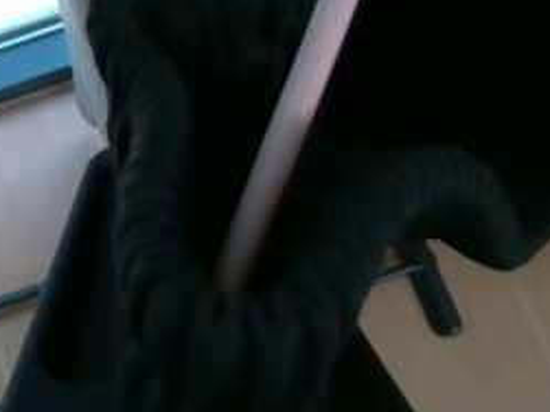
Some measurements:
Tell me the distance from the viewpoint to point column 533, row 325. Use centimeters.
Approximately 122.9 centimeters.
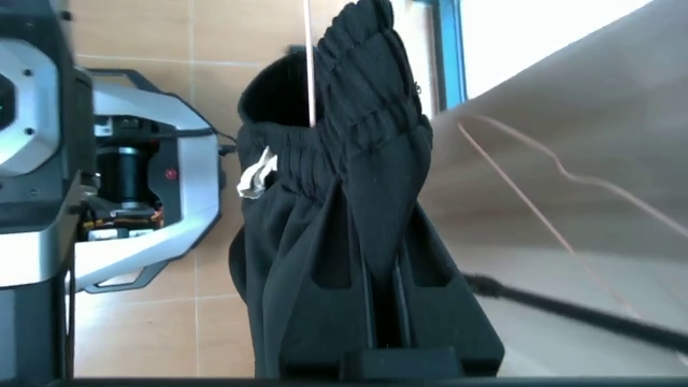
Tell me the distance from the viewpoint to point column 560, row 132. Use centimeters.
Approximately 67.8 centimeters.
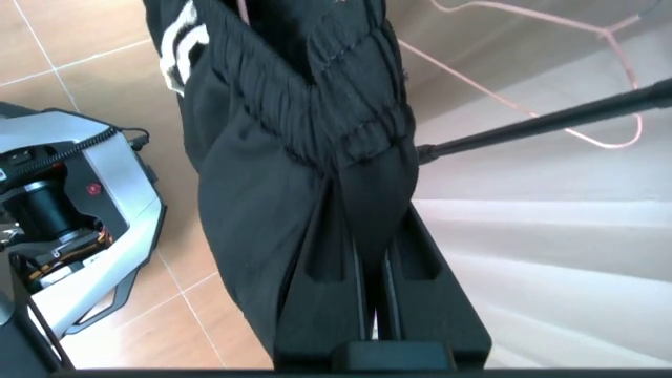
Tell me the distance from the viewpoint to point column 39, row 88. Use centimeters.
Approximately 101.4 centimeters.
